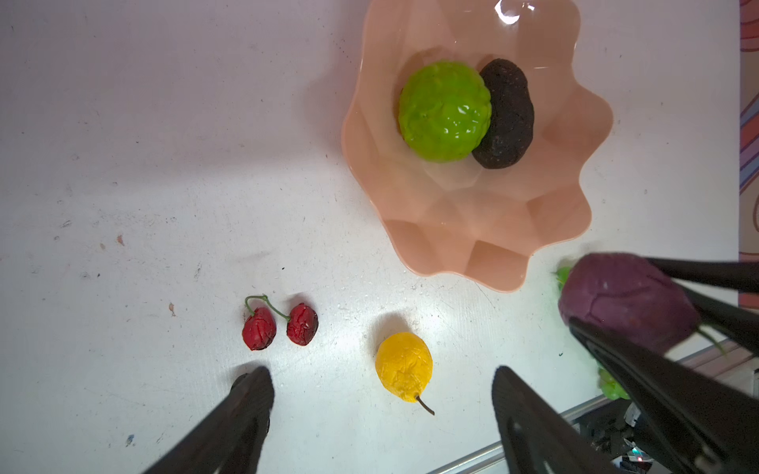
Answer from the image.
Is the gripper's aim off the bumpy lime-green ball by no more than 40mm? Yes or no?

no

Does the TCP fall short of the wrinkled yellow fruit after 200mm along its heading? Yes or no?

no

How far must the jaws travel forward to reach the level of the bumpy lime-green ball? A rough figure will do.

154mm

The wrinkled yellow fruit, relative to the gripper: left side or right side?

right

